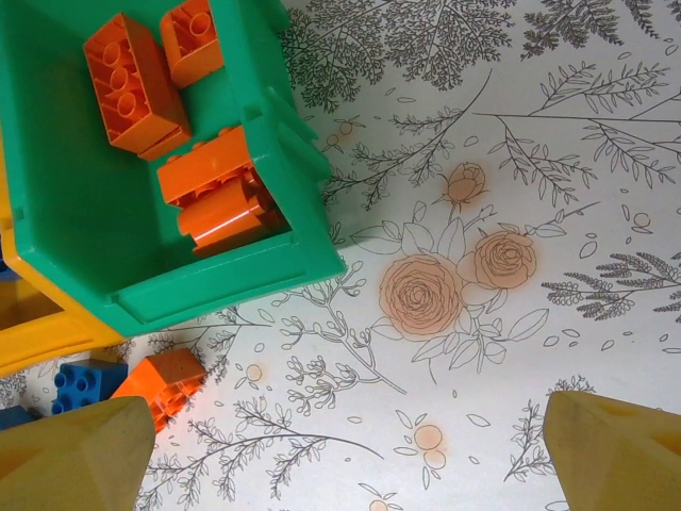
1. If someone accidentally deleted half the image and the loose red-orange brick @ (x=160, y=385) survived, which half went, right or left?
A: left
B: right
B
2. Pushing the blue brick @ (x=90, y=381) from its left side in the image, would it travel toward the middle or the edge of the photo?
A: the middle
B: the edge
A
